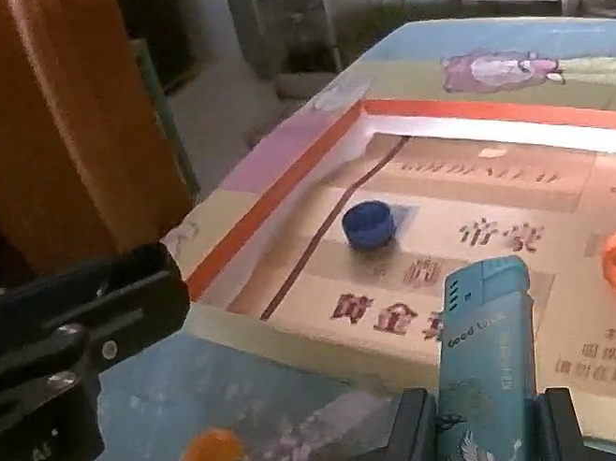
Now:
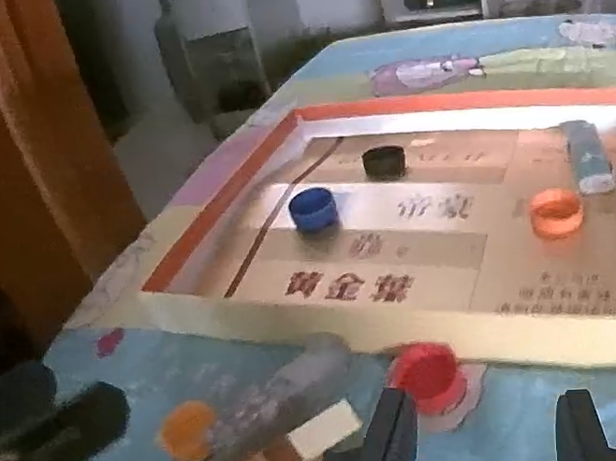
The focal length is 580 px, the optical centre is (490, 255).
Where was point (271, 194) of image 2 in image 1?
[327, 198]
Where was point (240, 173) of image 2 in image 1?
[297, 165]
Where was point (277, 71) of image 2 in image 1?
[349, 37]
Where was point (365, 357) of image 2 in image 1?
hidden
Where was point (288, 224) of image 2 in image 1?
[341, 238]
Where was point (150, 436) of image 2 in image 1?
[173, 455]
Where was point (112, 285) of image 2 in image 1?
hidden
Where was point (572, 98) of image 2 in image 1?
out of view
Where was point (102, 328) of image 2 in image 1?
hidden
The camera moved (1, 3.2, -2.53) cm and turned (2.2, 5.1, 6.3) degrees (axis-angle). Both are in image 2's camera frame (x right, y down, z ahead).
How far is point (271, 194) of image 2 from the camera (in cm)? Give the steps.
Same point in image 1: (327, 198)
Lens distortion: too large to triangulate
Depth ≈ 38.9 cm
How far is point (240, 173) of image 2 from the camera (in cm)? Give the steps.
Same point in image 1: (297, 165)
Lens distortion: too large to triangulate
Depth ≈ 38.3 cm
